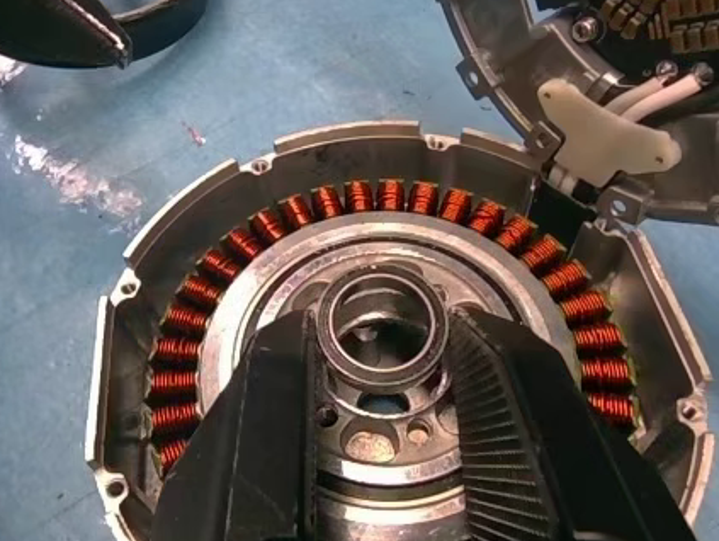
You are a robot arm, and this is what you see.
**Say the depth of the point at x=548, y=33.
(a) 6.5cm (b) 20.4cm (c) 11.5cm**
c

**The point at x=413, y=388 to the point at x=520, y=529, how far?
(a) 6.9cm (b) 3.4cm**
b

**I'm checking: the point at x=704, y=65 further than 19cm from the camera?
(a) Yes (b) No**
b

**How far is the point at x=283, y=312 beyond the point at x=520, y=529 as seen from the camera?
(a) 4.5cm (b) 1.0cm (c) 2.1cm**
a

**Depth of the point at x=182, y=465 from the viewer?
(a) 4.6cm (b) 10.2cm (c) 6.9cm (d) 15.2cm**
c

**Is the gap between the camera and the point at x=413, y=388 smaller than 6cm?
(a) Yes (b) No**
b

